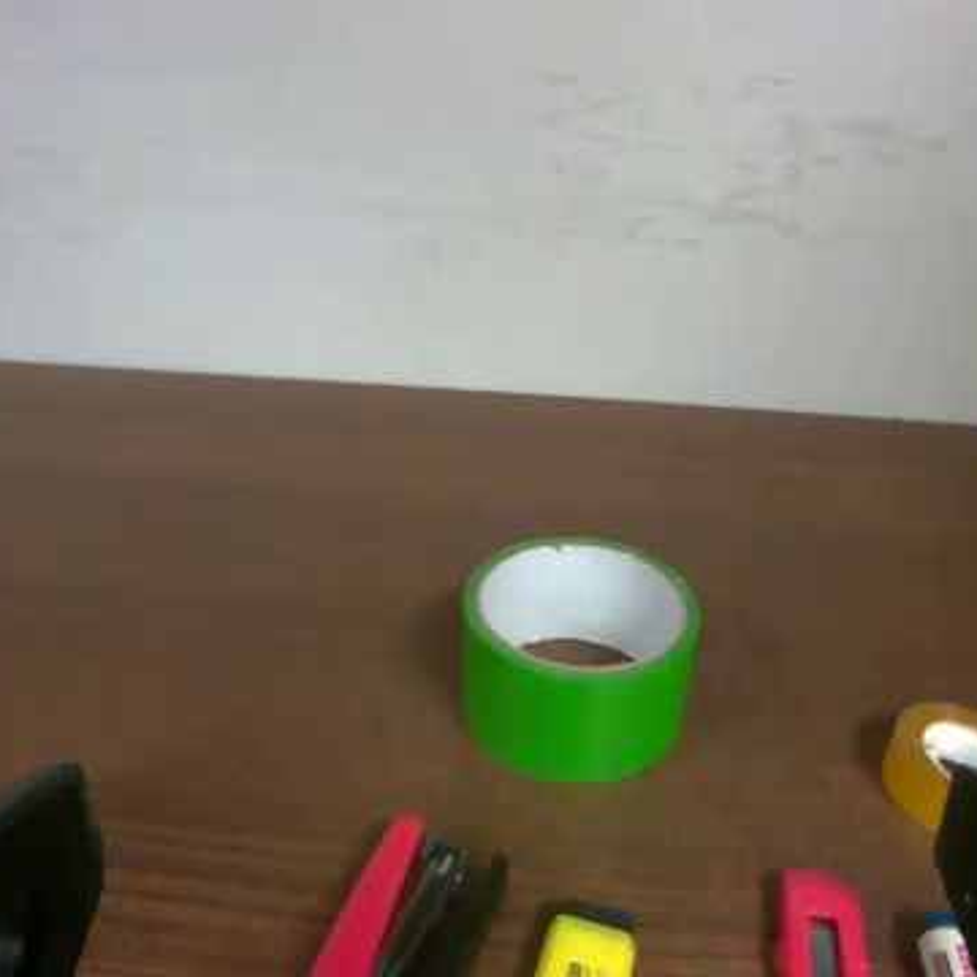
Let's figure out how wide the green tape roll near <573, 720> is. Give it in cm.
8.0 cm.
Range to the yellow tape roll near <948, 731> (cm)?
32.7 cm.
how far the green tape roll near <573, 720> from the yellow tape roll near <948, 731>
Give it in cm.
14.4 cm.
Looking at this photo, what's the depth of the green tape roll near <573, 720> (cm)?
30.3 cm.
